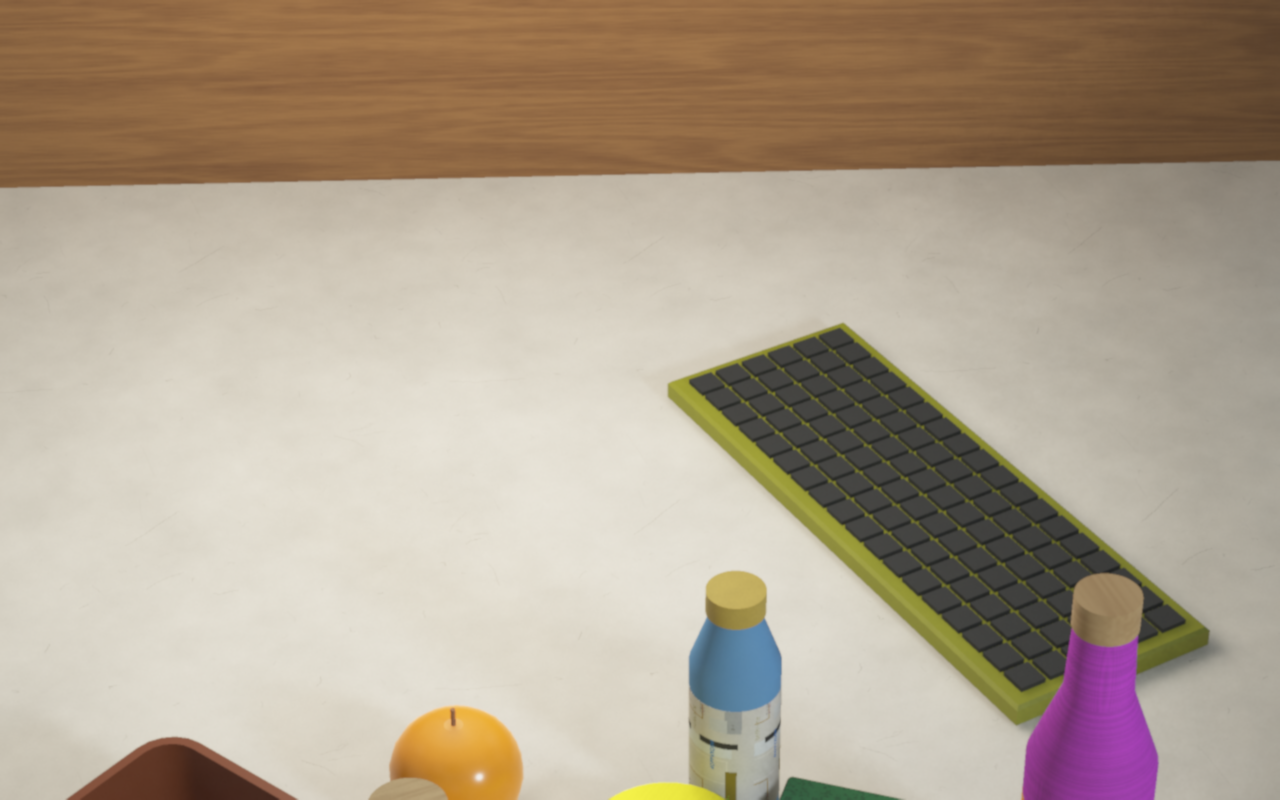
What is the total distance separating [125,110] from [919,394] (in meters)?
0.592

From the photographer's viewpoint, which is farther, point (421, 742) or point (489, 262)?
point (489, 262)

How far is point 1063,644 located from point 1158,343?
0.330 m

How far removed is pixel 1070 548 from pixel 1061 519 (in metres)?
0.027

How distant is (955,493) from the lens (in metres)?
1.715

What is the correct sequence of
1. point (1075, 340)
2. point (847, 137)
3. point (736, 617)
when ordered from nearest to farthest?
point (736, 617) < point (1075, 340) < point (847, 137)

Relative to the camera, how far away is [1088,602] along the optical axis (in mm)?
1290

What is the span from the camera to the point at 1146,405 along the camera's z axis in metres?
1.816

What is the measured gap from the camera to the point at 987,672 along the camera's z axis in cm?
158.9

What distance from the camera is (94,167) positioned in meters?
2.036

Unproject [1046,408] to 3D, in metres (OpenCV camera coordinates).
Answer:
(0.249, 0.005, 1.814)

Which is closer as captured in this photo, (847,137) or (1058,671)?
(1058,671)

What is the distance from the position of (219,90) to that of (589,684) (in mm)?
597

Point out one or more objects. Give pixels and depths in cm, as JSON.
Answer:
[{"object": "bottle", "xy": [735, 693], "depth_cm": 144.7}]

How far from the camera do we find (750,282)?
1.935 metres

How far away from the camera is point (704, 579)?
1.679m

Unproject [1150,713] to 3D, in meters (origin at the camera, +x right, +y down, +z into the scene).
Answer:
(0.272, 0.167, 1.581)

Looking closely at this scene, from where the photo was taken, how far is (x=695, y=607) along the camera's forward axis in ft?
5.442
